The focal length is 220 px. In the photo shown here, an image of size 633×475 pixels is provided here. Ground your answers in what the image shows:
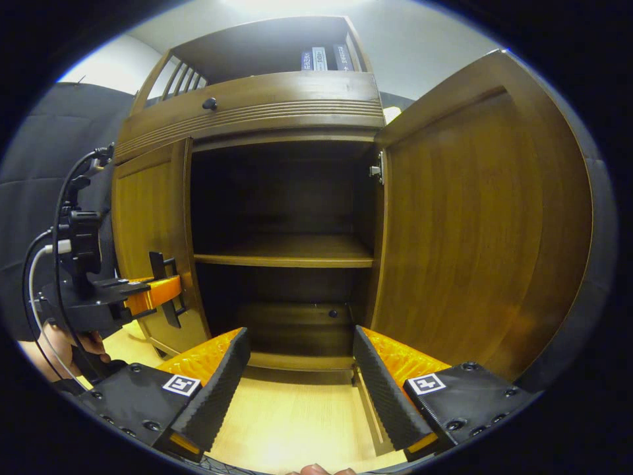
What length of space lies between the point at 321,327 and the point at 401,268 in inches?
15.83

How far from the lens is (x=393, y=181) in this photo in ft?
0.815

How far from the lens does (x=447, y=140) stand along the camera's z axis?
0.125 meters

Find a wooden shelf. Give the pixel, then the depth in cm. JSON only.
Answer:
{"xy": [287, 251], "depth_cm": 37.9}

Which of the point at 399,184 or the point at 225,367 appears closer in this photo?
the point at 225,367

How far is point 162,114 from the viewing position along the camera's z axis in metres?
0.258

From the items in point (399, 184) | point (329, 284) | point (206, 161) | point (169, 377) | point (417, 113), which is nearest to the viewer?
point (169, 377)

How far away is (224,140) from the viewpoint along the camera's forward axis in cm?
28.2

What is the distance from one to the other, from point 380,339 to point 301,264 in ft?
0.706

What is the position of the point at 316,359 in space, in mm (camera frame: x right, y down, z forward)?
(4, 310, 404)

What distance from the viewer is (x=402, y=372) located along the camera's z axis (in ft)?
0.257

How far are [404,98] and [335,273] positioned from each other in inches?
49.16

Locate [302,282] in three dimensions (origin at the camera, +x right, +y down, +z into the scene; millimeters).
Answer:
(-43, 169, 680)

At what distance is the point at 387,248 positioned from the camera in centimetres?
27.4

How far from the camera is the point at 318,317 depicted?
593mm

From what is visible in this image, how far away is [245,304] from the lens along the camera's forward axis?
65.8 cm

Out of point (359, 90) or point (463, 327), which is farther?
point (359, 90)

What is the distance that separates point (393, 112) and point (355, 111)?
3.255 feet
